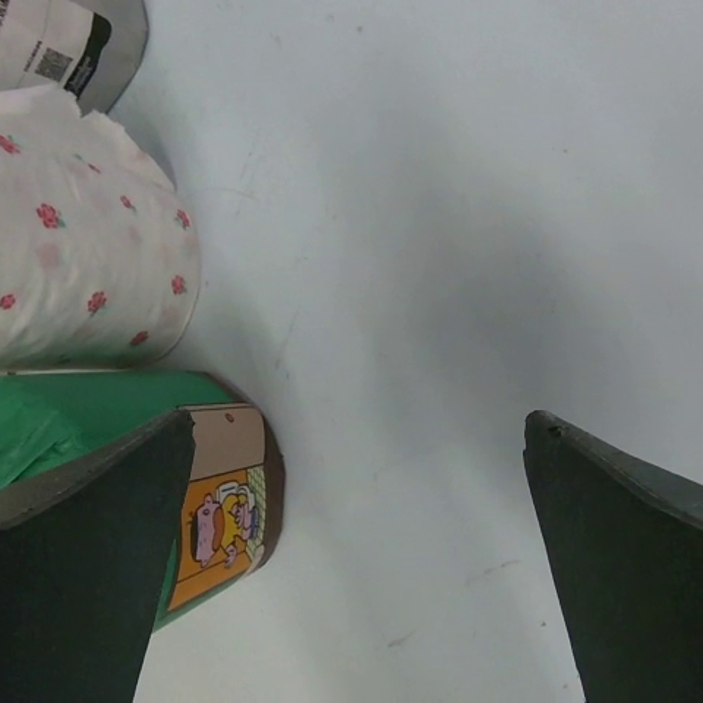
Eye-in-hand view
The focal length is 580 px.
- What left-right shift would put the TCP in line with the white roll? Tell me briefly.
- From here, 11.3 centimetres left.
- If we only count the gripper's forward direction, how far is the white roll from the fingertips? Answer in a sentence.
- The white roll is 8.0 centimetres ahead.
